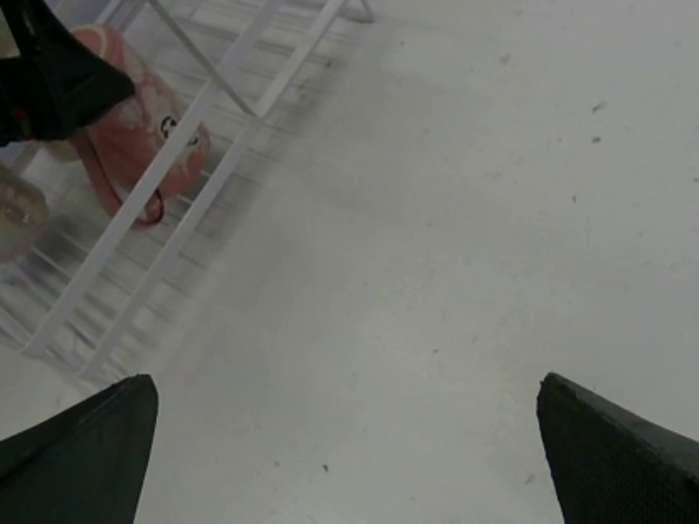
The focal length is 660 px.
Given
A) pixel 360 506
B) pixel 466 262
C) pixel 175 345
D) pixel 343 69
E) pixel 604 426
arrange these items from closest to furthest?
pixel 604 426, pixel 360 506, pixel 466 262, pixel 175 345, pixel 343 69

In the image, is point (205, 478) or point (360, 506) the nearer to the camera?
point (360, 506)

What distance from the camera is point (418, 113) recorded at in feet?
1.72

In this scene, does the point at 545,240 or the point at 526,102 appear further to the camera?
the point at 526,102

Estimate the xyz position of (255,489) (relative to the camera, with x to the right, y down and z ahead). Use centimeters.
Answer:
(-6.5, 15.7, 44.3)

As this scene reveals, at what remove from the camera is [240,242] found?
54.7cm

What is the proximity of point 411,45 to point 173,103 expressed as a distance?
20.4 cm

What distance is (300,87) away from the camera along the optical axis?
1.956 feet

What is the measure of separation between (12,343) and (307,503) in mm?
240

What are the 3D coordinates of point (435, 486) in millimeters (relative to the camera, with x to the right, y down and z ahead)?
(52, 137, 394)

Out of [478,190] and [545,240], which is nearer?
[545,240]

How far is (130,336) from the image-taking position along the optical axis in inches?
21.81

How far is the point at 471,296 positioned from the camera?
43.9cm

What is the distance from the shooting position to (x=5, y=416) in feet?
1.89

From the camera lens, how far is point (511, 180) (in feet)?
1.52

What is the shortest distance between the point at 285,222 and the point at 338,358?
0.437 feet

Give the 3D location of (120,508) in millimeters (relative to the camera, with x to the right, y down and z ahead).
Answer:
(-44, 47, 123)

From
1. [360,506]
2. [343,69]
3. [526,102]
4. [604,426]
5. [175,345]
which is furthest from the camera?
[343,69]

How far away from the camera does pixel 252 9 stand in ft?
2.21

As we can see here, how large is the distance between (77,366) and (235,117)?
10.41 inches

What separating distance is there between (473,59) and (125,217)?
0.29 metres

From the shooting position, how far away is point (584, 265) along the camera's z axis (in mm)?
416

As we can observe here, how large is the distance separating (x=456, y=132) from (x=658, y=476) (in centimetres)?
43.4
